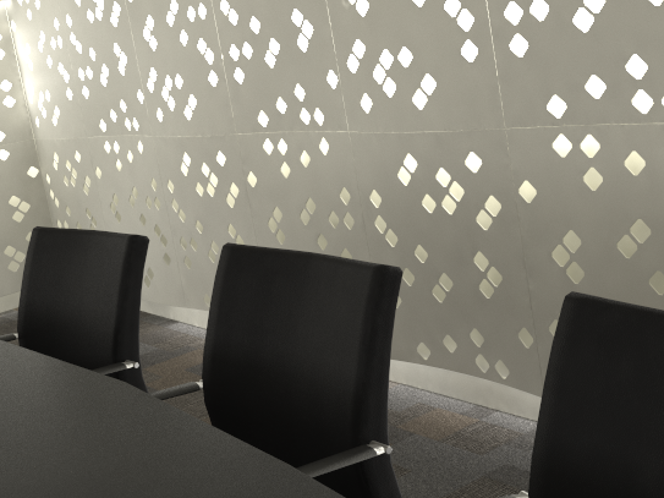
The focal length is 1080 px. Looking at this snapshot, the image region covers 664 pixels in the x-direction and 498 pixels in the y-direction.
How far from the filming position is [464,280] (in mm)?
2723

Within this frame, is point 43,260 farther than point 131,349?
Yes

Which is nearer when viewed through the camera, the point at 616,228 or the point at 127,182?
the point at 616,228

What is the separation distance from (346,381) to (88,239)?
86 cm

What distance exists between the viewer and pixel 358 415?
1380 mm

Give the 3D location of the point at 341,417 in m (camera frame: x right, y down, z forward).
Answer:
(0.01, 0.22, 1.42)

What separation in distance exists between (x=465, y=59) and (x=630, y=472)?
159 centimetres

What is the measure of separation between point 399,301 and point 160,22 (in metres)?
1.32

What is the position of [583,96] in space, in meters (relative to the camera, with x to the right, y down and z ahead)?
(0.53, -0.32, 2.27)

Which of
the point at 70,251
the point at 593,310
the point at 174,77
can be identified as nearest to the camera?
the point at 593,310

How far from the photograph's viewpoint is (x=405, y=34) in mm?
2633

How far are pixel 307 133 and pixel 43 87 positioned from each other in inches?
74.9

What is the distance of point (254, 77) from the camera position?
3.26 m

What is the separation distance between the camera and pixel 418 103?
2780mm

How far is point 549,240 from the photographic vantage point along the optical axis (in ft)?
8.02

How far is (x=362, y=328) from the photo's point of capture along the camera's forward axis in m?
1.39

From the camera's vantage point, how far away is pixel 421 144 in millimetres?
2676

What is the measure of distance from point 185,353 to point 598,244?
1.90 metres

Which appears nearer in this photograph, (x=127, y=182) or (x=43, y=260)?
(x=43, y=260)

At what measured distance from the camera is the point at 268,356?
1600mm

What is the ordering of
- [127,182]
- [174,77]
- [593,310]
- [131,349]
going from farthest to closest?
[127,182], [174,77], [131,349], [593,310]

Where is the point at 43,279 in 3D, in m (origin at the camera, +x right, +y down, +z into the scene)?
(-0.58, 0.06, 2.18)

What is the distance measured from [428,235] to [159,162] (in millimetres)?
1453
